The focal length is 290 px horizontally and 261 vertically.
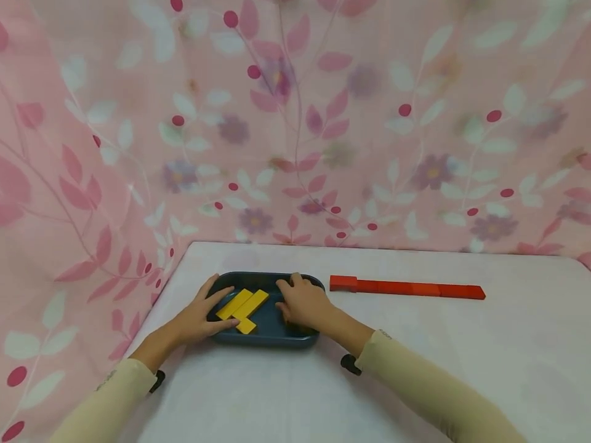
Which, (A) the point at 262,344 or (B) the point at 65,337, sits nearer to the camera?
(B) the point at 65,337

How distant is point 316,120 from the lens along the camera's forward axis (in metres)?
0.56

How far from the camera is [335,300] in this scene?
0.64 metres

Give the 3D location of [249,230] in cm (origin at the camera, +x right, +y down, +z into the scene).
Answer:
(-12.6, 2.6, 78.0)

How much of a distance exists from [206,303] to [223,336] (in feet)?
0.25

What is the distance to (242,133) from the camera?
59.4 centimetres

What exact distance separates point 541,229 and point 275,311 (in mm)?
653

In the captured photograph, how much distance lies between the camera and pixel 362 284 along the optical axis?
0.65m

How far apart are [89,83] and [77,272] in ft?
1.09

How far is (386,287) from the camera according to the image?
64.7 cm

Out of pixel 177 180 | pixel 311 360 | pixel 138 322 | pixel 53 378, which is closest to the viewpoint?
pixel 53 378

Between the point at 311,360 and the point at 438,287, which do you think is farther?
the point at 438,287

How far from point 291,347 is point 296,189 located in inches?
14.61

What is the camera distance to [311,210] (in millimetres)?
713

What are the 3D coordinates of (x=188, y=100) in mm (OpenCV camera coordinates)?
(-210, -264, 558)

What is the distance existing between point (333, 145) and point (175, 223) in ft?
1.46

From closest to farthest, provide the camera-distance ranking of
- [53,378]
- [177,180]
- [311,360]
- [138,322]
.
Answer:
[53,378] < [311,360] < [138,322] < [177,180]

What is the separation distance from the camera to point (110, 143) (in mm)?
506

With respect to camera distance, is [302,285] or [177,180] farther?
[177,180]

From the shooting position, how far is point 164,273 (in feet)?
2.16

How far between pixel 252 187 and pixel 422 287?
1.516ft

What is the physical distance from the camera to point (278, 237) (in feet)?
2.57

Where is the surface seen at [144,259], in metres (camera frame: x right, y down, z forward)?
(-0.294, 0.082, 0.547)
